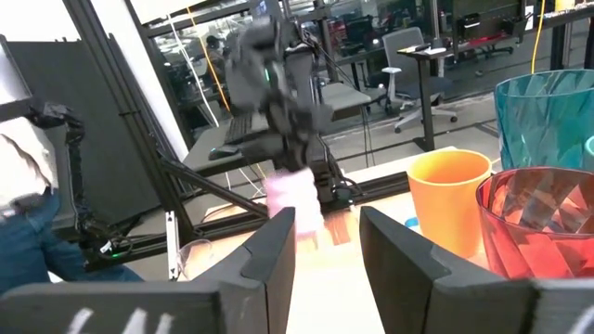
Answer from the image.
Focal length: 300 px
Checking: how far is the spot at pixel (110, 290) from my camera right now (cm)? 3 cm
Q: distance between the spot at pixel (329, 315) and the spot at pixel (383, 158) (cm)? 256 cm
What's the distance from my viewpoint to the spot at pixel (329, 315) (cm)? 47 cm
